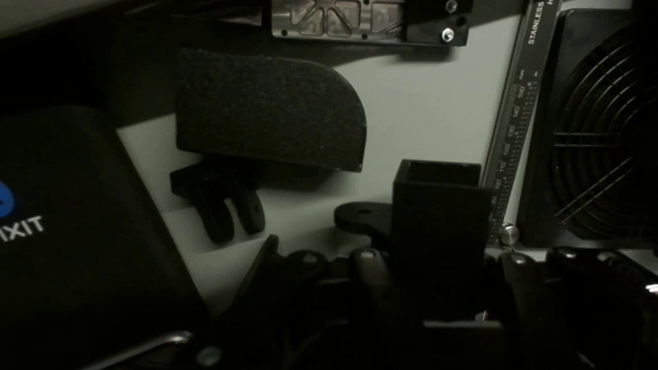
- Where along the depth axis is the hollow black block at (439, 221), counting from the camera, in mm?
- 129 mm
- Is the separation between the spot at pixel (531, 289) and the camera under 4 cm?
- no
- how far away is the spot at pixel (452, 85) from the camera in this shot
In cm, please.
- 20.0 cm
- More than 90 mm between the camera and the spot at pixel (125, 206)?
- yes
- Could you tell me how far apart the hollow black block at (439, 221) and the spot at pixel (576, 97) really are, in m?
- 0.126 m
